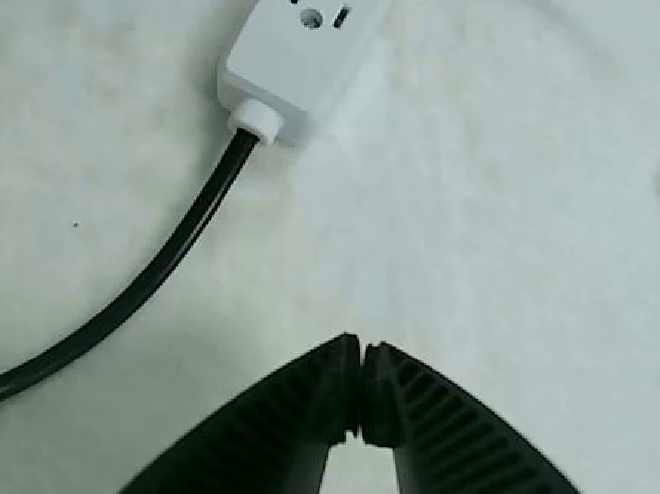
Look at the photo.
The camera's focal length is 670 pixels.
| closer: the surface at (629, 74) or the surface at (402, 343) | the surface at (402, 343) |
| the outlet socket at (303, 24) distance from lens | 16.9cm |
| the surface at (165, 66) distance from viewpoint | 17.5cm |
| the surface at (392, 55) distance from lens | 19.2cm |
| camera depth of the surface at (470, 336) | 17.2cm |
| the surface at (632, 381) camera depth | 17.8cm |
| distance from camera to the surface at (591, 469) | 16.8cm |
